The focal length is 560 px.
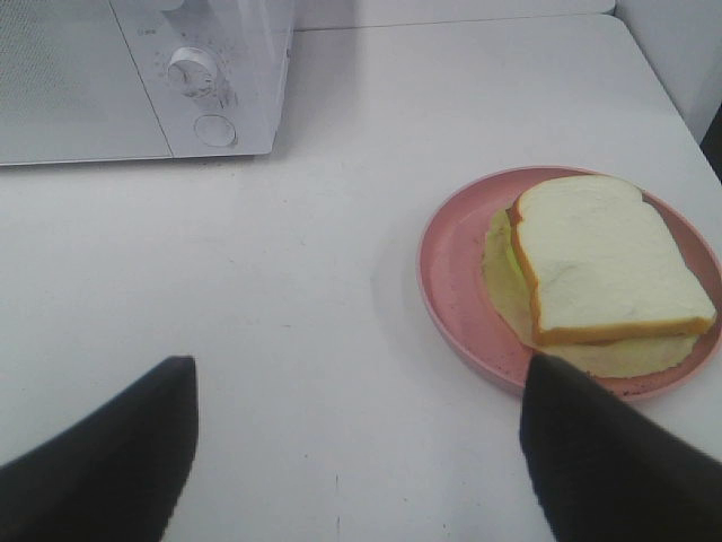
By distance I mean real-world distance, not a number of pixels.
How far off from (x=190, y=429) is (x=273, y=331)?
304mm

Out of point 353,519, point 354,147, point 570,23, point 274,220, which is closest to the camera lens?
point 353,519

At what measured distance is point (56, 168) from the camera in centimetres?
54.9

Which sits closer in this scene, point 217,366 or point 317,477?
point 317,477

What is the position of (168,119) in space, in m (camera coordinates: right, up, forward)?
(-0.165, 0.112, 0.489)

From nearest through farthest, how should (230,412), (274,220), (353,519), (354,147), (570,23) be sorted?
(353,519) → (230,412) → (274,220) → (354,147) → (570,23)

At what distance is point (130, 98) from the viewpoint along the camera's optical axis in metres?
0.474

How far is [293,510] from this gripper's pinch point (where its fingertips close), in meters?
0.252

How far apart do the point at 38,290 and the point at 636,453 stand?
0.478 metres

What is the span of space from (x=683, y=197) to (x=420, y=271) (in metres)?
0.242

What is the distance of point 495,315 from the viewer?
0.407 metres

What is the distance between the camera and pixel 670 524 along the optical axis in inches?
2.77

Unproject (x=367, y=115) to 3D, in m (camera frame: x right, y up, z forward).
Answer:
(0.007, 0.135, 0.572)

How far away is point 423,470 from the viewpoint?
34.5cm

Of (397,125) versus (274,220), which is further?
(397,125)

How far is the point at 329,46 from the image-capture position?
2.162 feet

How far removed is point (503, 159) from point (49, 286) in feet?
1.319

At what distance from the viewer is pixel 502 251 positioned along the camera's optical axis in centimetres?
40.8

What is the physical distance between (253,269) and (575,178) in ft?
0.848

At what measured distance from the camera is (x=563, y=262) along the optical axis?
0.375 metres

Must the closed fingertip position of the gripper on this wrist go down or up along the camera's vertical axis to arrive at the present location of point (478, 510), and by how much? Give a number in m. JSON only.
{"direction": "down", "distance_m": 0.120}

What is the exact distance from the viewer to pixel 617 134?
52.9 centimetres

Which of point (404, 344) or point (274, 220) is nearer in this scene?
point (404, 344)

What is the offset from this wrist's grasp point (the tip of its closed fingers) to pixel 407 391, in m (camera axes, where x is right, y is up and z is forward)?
(0.032, -0.064, 0.257)

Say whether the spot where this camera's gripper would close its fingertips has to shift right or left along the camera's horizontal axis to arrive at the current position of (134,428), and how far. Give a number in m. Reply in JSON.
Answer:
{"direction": "left", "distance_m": 0.035}

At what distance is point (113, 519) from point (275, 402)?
30.6cm

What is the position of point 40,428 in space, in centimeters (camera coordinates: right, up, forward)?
(-21.4, -12.0, 38.1)
